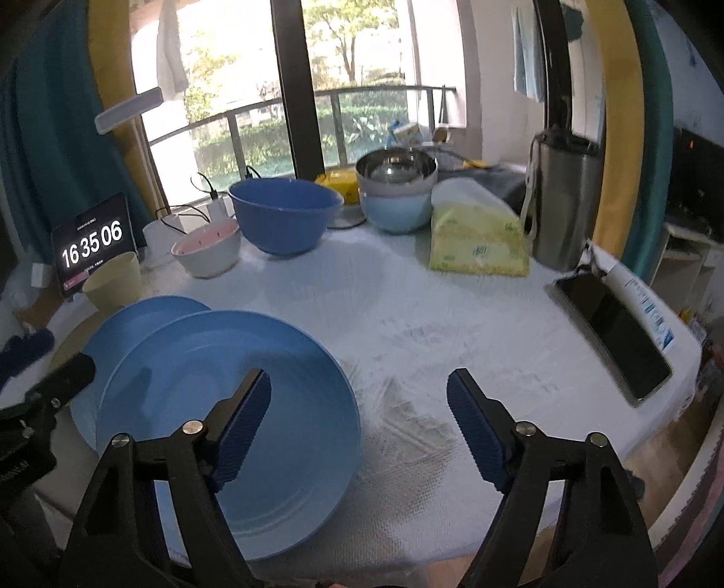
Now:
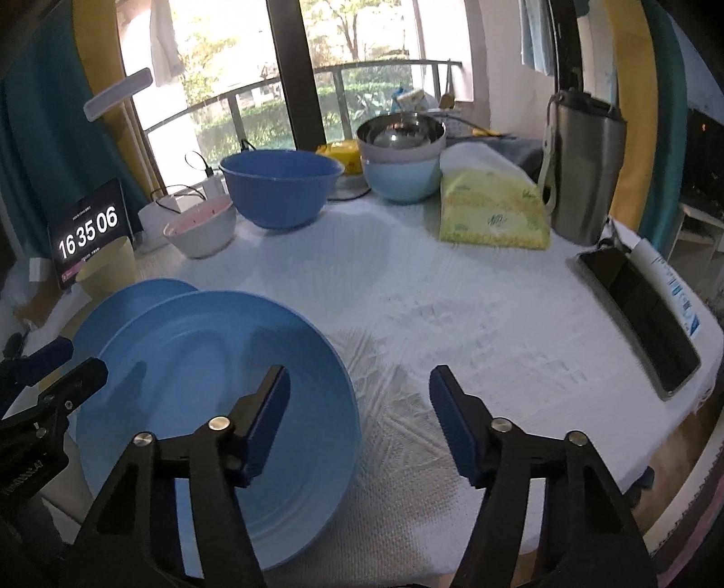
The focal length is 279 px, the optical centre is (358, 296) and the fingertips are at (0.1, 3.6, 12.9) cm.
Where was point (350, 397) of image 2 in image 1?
[351, 404]
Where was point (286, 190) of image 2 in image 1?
[291, 220]
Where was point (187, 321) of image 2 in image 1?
[202, 338]
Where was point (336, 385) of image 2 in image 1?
[338, 391]
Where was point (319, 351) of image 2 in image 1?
[325, 364]
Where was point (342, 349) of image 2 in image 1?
[343, 364]
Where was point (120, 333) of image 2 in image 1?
[137, 346]
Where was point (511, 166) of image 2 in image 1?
[496, 201]
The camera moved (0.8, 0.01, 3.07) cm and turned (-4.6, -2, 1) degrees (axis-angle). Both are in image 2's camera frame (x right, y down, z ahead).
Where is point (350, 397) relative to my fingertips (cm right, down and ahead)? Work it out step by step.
Same point in image 1: (351, 404)
Lens distortion: too large to triangulate
Estimated depth: about 14.7 cm
Right of the camera: about -0.4 cm
Down from the camera: about 5.6 cm
Offset = (right, down, depth) - fingertips = (-0.4, 5.6, 14.7) - (0.1, 3.6, 12.9) = (-0.5, 2.0, 1.8) cm
Between the fingers? no
